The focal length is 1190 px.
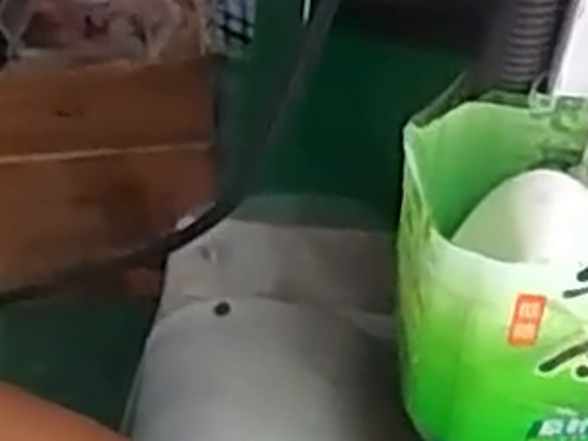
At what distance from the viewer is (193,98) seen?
1.084m

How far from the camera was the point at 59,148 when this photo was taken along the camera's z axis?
1.145m

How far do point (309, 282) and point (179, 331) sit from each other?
5.4 cm

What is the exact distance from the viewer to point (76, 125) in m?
1.119

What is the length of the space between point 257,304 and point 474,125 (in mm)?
126

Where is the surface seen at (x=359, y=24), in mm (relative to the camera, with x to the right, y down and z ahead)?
(29, -86, 531)

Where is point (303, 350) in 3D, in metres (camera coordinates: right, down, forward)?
(0.004, 0.049, 0.447)

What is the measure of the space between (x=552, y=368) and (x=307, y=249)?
0.159 metres

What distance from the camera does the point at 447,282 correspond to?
323mm

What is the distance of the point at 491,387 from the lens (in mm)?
340

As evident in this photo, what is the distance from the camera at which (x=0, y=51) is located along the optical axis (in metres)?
1.303

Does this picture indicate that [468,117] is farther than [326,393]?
No

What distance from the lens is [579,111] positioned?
14.13 inches

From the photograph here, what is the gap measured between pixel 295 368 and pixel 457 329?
0.123 meters

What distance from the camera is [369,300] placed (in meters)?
0.458

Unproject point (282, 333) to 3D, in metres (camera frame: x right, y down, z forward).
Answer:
(-0.004, 0.043, 0.449)

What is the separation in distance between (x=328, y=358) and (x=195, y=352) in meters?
0.051

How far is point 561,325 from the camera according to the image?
12.63 inches

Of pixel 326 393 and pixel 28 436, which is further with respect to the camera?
pixel 326 393

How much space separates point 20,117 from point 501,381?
83.8cm
